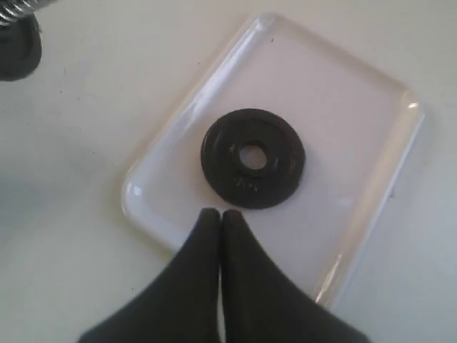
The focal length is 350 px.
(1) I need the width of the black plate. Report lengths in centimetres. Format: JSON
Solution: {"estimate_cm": 9.1}
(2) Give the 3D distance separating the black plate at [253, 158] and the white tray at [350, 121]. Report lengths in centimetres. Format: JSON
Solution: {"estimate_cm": 10.4}
